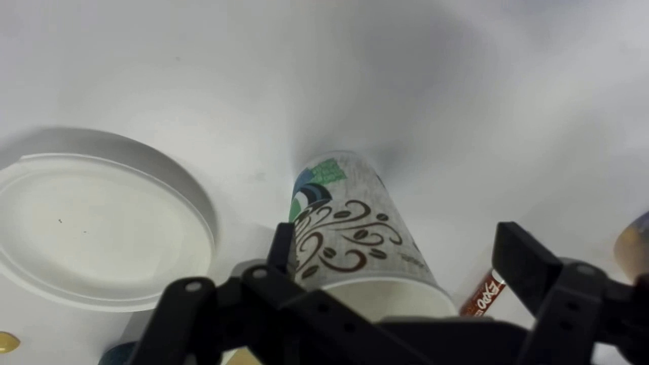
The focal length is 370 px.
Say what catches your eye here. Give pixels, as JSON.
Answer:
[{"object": "mug", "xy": [115, 354]}]

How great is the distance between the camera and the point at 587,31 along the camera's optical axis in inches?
8.30

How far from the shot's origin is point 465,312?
1.184 ft

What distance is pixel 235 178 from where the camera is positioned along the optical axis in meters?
0.255

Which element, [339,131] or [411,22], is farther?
[339,131]

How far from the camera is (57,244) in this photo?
277 millimetres

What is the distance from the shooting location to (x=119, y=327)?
34.5cm

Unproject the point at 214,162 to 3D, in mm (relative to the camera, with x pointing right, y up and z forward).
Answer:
(-74, 15, 246)

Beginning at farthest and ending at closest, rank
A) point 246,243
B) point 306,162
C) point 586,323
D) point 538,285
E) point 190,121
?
1. point 246,243
2. point 306,162
3. point 190,121
4. point 538,285
5. point 586,323

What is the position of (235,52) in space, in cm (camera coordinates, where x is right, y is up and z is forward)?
(-5.0, 7.2, 20.3)

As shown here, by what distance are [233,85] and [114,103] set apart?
2.76 inches

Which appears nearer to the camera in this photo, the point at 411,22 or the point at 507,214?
the point at 411,22

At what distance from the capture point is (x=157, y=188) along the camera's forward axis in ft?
0.795

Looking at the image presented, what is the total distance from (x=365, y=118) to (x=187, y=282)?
6.27 inches

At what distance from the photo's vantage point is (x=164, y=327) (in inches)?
3.56

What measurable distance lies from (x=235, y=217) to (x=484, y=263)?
0.724 ft

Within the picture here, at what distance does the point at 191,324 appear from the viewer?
0.299ft

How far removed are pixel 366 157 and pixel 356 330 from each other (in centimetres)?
17.8
